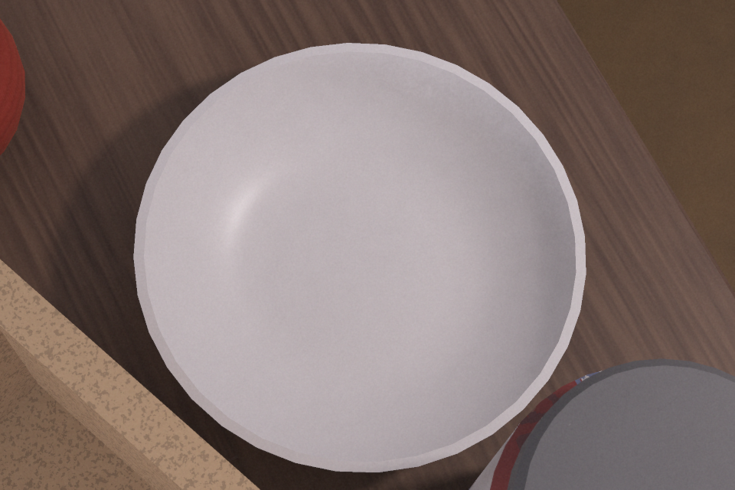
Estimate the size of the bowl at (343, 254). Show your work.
Physical size ≈ 13.3 cm
Opposite edges: (138, 212), (581, 303)
Size in the image = √((581 − 138)² + (303 − 212)²) = 452 px
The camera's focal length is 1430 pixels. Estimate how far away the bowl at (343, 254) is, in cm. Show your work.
Depth = focal length × physical size ÷ size in the image = 1430 × 13.3 ÷ 452 = 42.1 cm
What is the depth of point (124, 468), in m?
0.422
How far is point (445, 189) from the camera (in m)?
0.453
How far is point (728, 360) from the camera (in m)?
0.446
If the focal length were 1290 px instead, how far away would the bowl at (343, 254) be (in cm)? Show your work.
Depth = focal length × physical size ÷ size in the image = 1290 × 13.3 ÷ 452 = 38.0 cm
